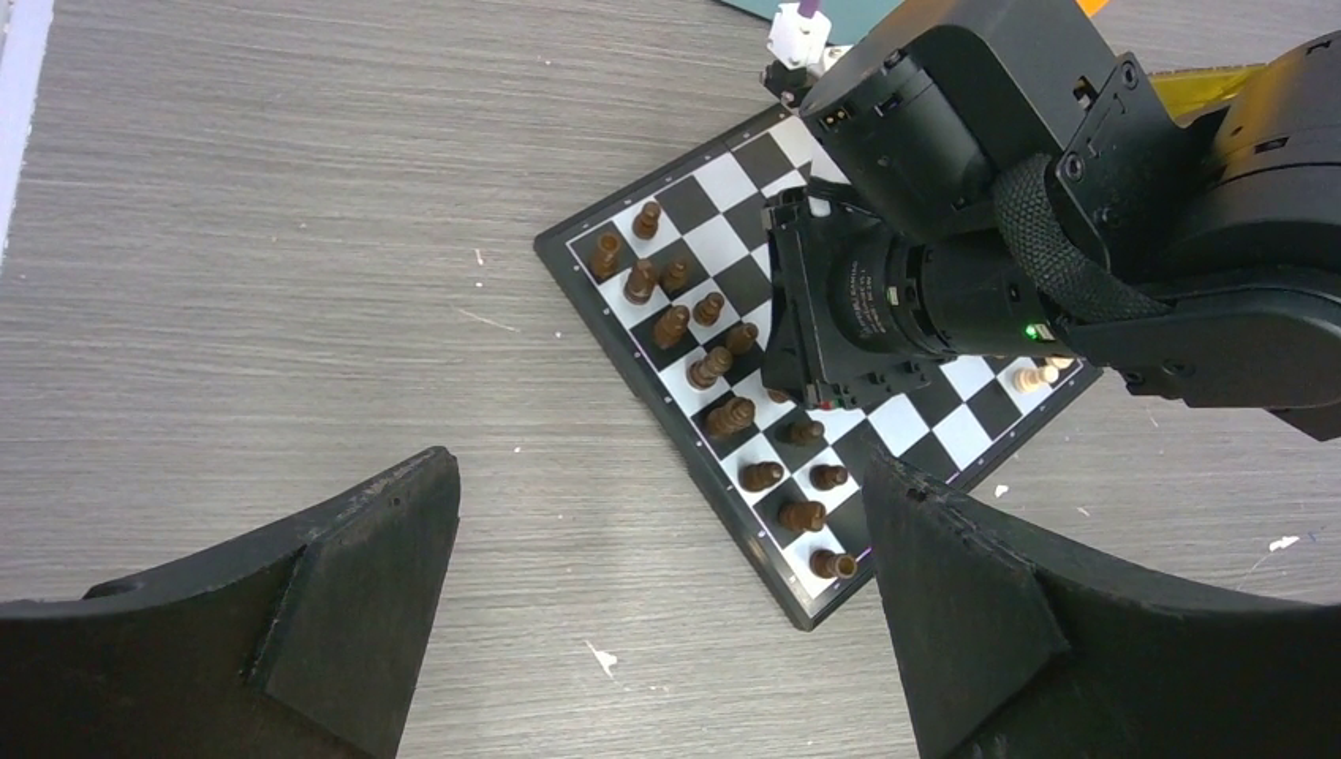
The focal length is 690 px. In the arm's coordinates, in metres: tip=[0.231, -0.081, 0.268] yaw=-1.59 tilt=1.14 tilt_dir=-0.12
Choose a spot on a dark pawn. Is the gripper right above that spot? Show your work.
Dark pawn: at (761, 475)
Where the gripper would land: (565, 526)
Error right in the image ≈ 0.104 m
Error up in the image ≈ 0.028 m
Image right, in the arm's axes = (cos(yaw), sin(yaw)) = (cos(-1.59), sin(-1.59)) = (-0.019, -1.000)
Image up, in the arm's axes = (-sin(yaw), cos(yaw)) = (1.000, -0.019)
Move = error right × image right + error up × image up = 0.104 × (-0.019, -1.000) + 0.028 × (1.000, -0.019) = (0.026, -0.105) m
Target = tip + move = (0.231, -0.081) + (0.026, -0.105) = (0.257, -0.186) m
Length of the move = √(0.026² + (-0.105)²) = 0.108 m
Lined up (within 0.02 m)? 0.108 ≥ 0.02, so no
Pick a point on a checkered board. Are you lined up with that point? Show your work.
Checkered board: at (952, 427)
Where the gripper would land: (565, 526)
Error right in the image ≈ 0.242 m
Error up in the image ≈ 0.064 m
Image right, in the arm's axes = (cos(yaw), sin(yaw)) = (cos(-1.59), sin(-1.59)) = (-0.019, -1.000)
Image up, in the arm's axes = (-sin(yaw), cos(yaw)) = (1.000, -0.019)
Move = error right × image right + error up × image up = 0.242 × (-0.019, -1.000) + 0.064 × (1.000, -0.019) = (0.059, -0.243) m
Target = tip + move = (0.231, -0.081) + (0.059, -0.243) = (0.290, -0.324) m
Length of the move = √(0.059² + (-0.243)²) = 0.250 m
Lined up (within 0.02 m)? 0.250 ≥ 0.02, so no
